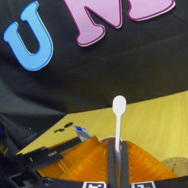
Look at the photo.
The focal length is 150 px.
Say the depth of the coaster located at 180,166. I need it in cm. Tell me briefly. Roughly 21.4 cm.
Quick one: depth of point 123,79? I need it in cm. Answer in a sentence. I'd say 53.3 cm.
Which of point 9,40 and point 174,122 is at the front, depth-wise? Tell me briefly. Closer: point 174,122
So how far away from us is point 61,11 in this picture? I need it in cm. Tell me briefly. Approximately 45.0 cm.
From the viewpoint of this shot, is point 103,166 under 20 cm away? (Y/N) Y
